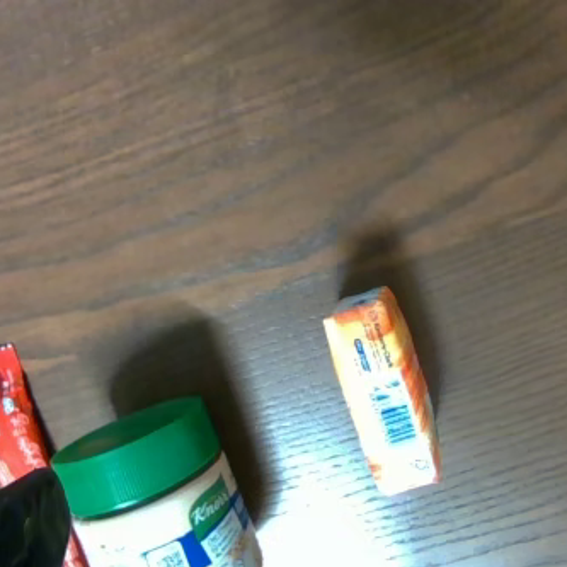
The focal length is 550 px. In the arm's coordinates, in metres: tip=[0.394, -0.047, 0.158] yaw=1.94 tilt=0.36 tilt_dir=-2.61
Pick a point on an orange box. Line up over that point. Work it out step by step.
Orange box: pixel (373, 351)
Where the gripper would land: (351, 374)
Offset right in the image ≈ 0.008 m
Offset up in the image ≈ 0.009 m
Image right, in the arm's axes = (cos(yaw), sin(yaw)) = (cos(1.94), sin(1.94)) = (-0.361, 0.933)
Image up, in the arm's axes = (-sin(yaw), cos(yaw)) = (-0.933, -0.361)
Move = offset right · image right + offset up · image up = 0.008 · (-0.361, 0.933) + 0.009 · (-0.933, -0.361) = (-0.011, 0.004) m
Goal = tip + move = (0.394, -0.047) + (-0.011, 0.004) = (0.383, -0.043) m
Length of the move = √((-0.011)² + 0.004²) = 0.012 m
Already lined up (within 0.02 m)? 0.012 < 0.02, so yes
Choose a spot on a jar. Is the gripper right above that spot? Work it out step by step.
Jar: pixel (160, 520)
Where the gripper would land: (351, 374)
Offset right in the image ≈ -0.072 m
Offset up in the image ≈ -0.056 m
Image right, in the arm's axes = (cos(yaw), sin(yaw)) = (cos(1.94), sin(1.94)) = (-0.361, 0.933)
Image up, in the arm's axes = (-sin(yaw), cos(yaw)) = (-0.933, -0.361)
Move = offset right · image right + offset up · image up = -0.072 · (-0.361, 0.933) + (-0.056) · (-0.933, -0.361) = (0.078, -0.047) m
Goal = tip + move = (0.394, -0.047) + (0.078, -0.047) = (0.472, -0.094) m
Length of the move = √(0.078² + (-0.047)²) = 0.091 m
Lined up (within 0.02 m)? 0.091 ≥ 0.02, so no
